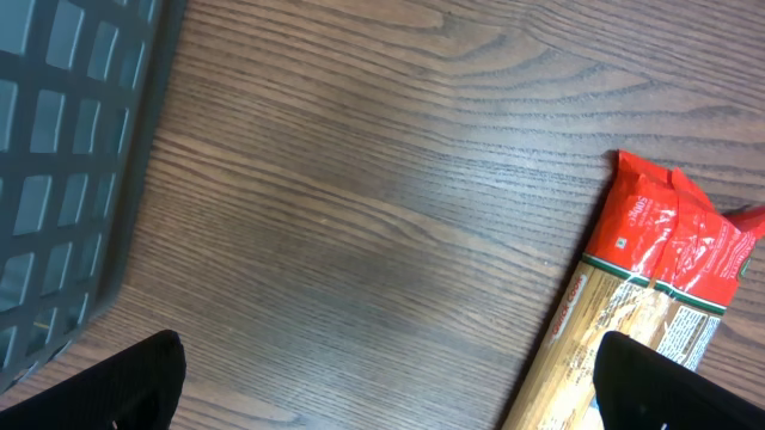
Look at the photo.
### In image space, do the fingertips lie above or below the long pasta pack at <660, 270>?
below

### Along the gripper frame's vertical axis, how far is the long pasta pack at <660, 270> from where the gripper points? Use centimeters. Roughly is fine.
5 centimeters down

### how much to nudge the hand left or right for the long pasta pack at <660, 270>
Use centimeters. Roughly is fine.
16 centimeters right

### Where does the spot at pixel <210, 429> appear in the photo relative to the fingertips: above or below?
below

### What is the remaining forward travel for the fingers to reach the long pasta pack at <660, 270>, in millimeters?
112 millimeters

